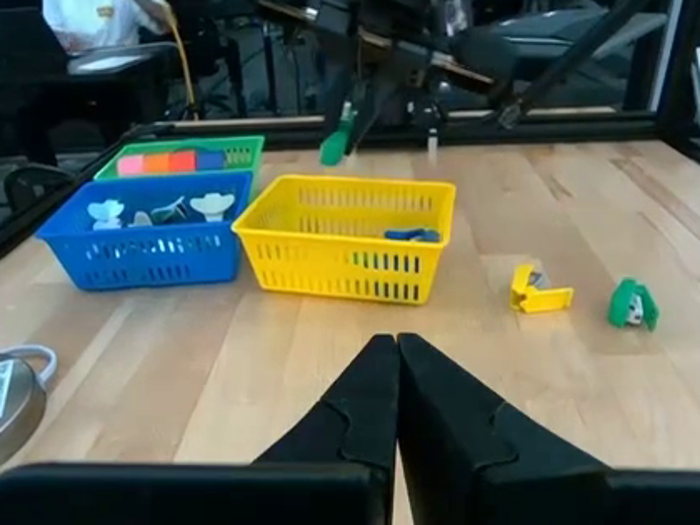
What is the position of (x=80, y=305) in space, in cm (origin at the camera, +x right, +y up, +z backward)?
(-20.5, -3.3, -40.6)

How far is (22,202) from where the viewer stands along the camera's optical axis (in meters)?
0.600

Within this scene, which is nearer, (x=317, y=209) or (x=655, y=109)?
(x=317, y=209)

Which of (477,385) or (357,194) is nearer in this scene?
(477,385)

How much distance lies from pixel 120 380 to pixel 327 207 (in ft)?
0.749

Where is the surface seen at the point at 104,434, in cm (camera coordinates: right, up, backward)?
(-13.3, -9.3, -28.8)

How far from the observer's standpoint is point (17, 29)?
204.0cm

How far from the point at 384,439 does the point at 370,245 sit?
29.4cm

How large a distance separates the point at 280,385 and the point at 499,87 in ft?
0.847

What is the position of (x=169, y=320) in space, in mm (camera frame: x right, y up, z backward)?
(-129, -42, -383)

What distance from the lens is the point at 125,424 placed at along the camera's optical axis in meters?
0.294

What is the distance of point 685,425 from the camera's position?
0.908 ft

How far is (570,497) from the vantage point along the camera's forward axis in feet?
0.129

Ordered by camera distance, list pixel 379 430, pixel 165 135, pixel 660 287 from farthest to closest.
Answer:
pixel 165 135 → pixel 660 287 → pixel 379 430

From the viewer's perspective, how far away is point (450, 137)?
71.5 cm

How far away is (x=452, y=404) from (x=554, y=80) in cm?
67.4

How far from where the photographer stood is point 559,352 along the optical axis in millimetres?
334

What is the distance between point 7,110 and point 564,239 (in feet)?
8.195

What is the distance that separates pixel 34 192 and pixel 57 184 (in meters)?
0.029

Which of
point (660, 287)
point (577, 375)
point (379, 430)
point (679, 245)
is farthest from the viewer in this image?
point (679, 245)

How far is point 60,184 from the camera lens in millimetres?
596

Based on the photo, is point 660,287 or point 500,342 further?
point 660,287

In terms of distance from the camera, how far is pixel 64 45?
208.9 cm
